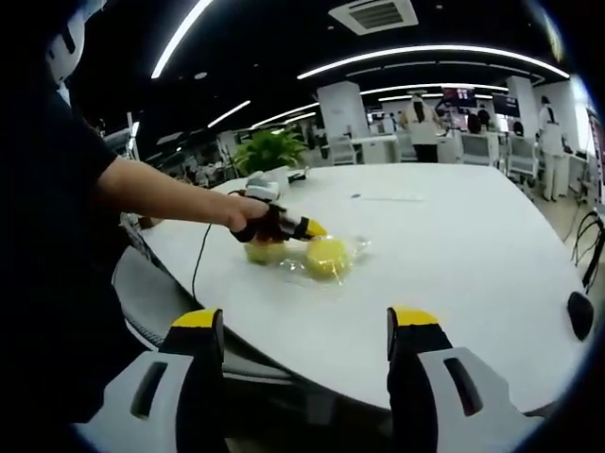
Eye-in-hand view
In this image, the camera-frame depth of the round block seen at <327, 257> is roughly 35.4 centimetres.
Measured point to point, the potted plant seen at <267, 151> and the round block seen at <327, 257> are 69.2 centimetres apart.
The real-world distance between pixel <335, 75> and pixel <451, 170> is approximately 522.2 centimetres.
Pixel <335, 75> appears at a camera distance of 435.5 centimetres.
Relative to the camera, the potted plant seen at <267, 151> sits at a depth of 88.1 centimetres.
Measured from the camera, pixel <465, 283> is 23.6 centimetres away.
